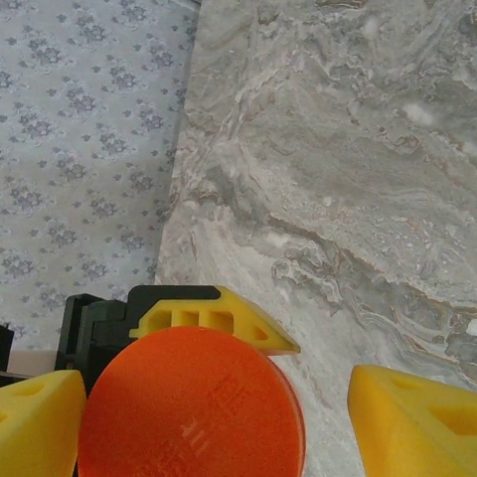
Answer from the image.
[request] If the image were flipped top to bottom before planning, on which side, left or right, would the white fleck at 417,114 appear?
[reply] right
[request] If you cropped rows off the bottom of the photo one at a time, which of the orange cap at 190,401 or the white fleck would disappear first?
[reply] the orange cap
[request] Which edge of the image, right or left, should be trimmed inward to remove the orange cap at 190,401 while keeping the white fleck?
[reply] left
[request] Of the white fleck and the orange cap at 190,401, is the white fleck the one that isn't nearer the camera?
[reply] yes
